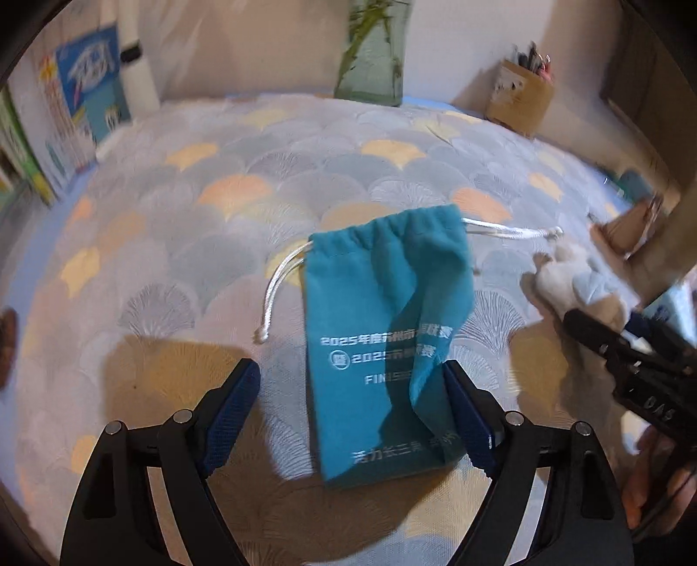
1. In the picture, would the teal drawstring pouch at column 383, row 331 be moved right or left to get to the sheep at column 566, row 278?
Right.
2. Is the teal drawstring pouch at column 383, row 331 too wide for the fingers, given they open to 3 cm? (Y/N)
Y.
